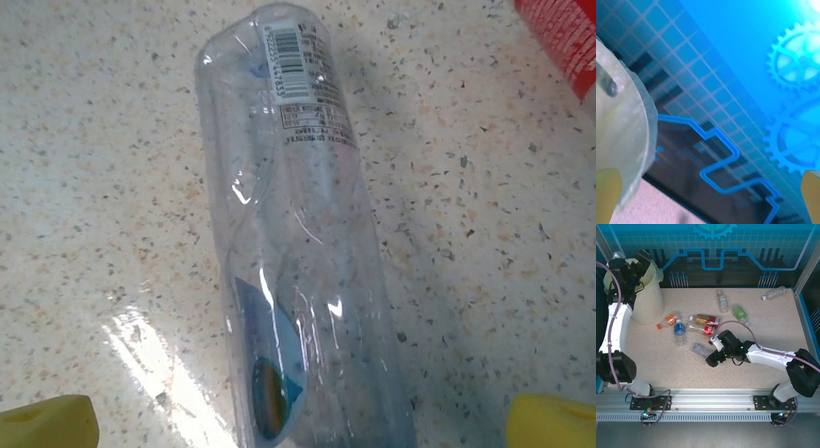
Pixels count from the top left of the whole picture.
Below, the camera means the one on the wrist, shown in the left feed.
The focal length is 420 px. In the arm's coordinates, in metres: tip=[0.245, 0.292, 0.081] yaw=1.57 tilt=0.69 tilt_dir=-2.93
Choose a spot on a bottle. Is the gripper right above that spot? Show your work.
Bottle: pixel (307, 287)
Spot straight below the gripper: (317, 399)
Offset right in the image ≈ -0.002 m
Offset up in the image ≈ 0.033 m
Image right, in the arm's axes = (cos(yaw), sin(yaw)) = (cos(1.57), sin(1.57)) = (0.001, 1.000)
Image up, in the arm's axes = (-sin(yaw), cos(yaw)) = (-1.000, 0.001)
Move = offset right * image right + offset up * image up = -0.002 * (0.001, 1.000) + 0.033 * (-1.000, 0.001) = (-0.033, -0.002) m
New position = tip + move = (0.245, 0.292) + (-0.033, -0.002) = (0.212, 0.290) m
Distance to move = sqrt((-0.033)^2 + (-0.002)^2) = 0.033 m
Lined up (within 0.02 m)? 0.033 >= 0.02, so no
